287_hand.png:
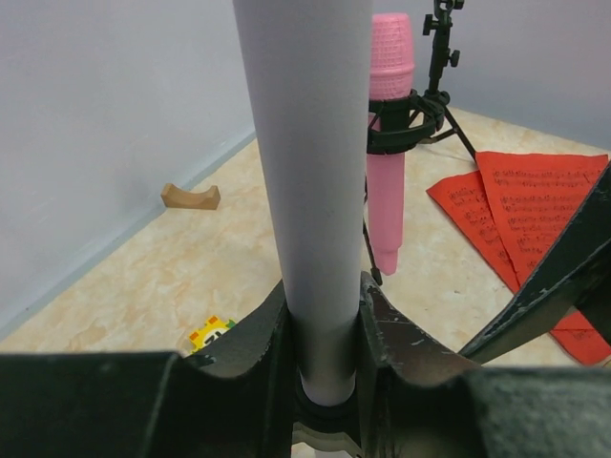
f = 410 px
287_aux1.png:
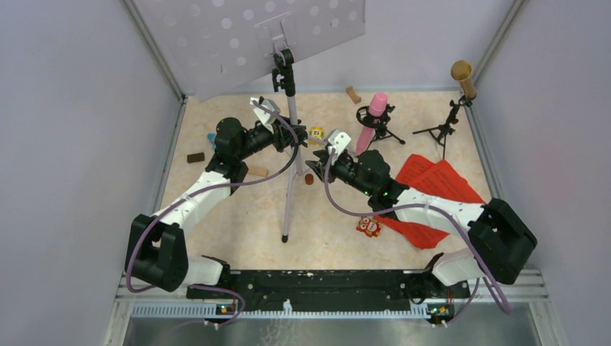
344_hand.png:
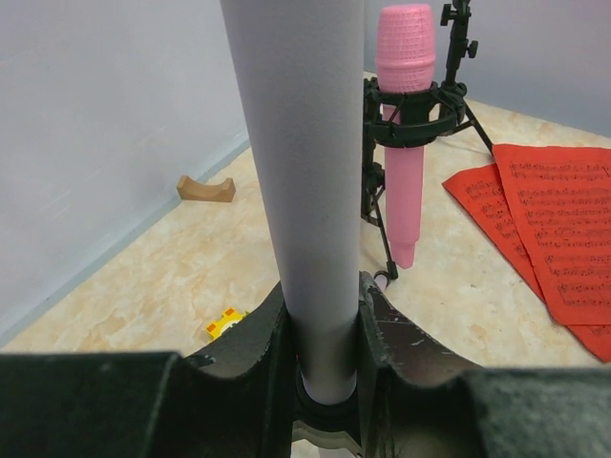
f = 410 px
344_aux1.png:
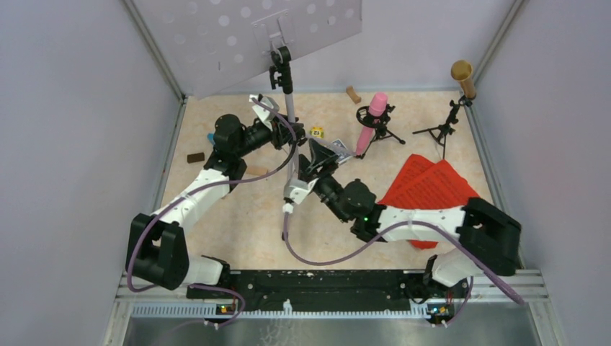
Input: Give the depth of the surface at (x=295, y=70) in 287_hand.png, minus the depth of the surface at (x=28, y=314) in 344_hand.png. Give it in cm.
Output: -43.5
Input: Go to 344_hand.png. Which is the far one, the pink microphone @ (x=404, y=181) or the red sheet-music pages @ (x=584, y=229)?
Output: red sheet-music pages
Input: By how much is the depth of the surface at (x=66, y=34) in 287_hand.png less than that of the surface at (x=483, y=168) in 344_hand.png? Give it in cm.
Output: 13.9
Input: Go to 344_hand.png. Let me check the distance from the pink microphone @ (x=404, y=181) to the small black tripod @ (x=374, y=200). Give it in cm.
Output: 12.4
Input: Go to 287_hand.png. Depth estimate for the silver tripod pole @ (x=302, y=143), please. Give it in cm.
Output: 6.8
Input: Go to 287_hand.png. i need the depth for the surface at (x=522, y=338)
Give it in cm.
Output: 18.5
